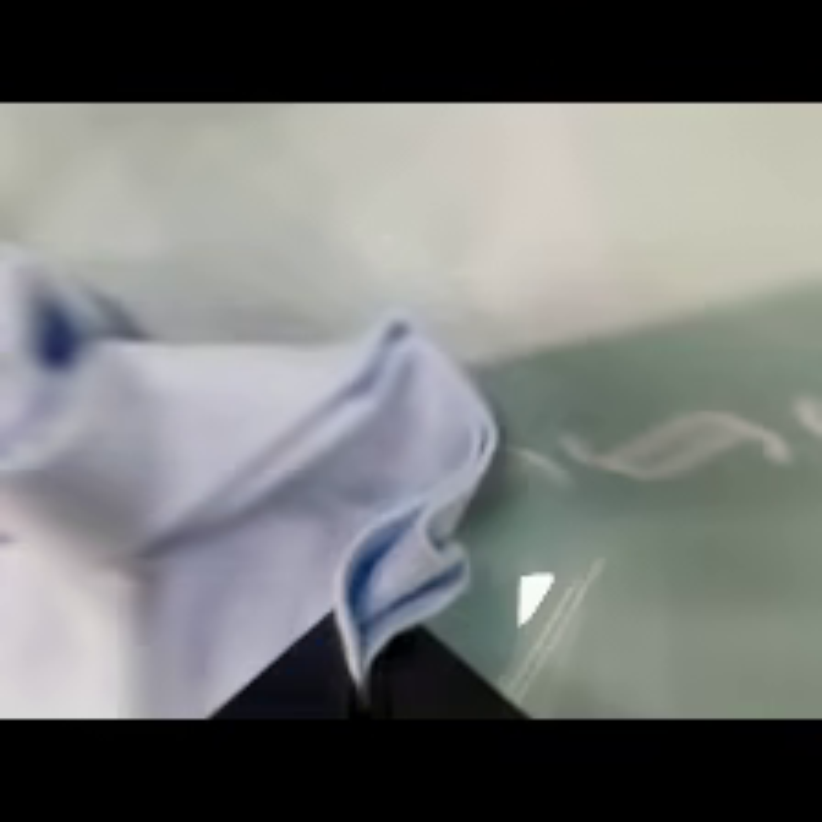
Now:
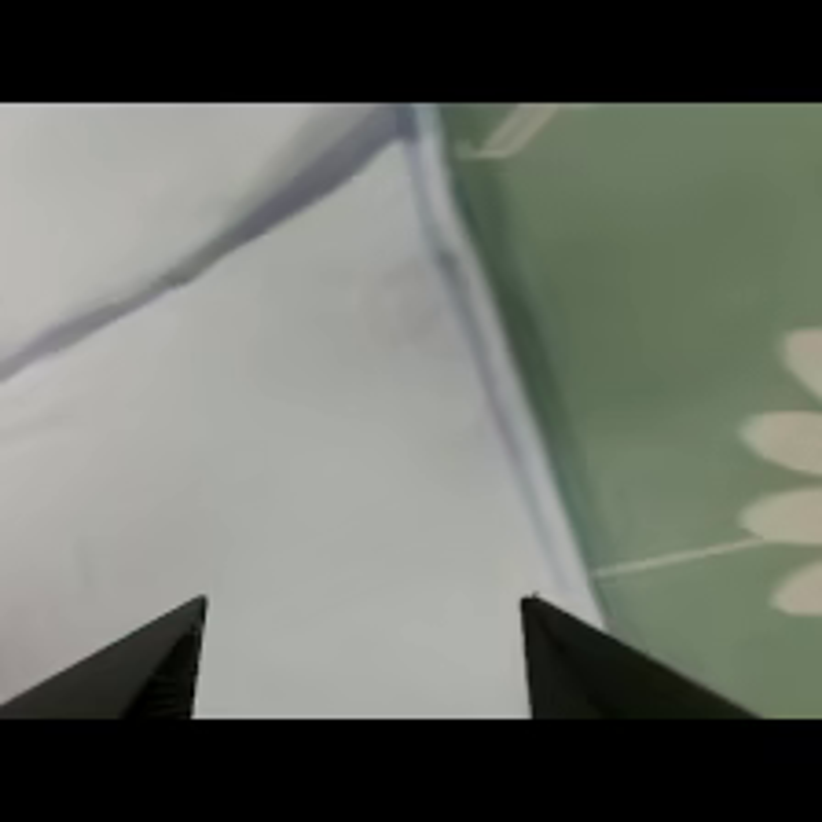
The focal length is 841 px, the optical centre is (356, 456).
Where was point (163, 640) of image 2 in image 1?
on the gripper
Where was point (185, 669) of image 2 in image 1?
on the gripper
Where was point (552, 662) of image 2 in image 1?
on the gripper
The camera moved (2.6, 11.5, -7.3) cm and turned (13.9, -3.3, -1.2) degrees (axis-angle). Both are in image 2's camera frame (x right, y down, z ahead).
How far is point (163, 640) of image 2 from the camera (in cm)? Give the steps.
Match in image 1: it moves with the camera, so can't triangulate
Depth ≈ 16.5 cm
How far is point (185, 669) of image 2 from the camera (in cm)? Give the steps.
Match in image 1: it moves with the camera, so can't triangulate
Depth ≈ 17.6 cm
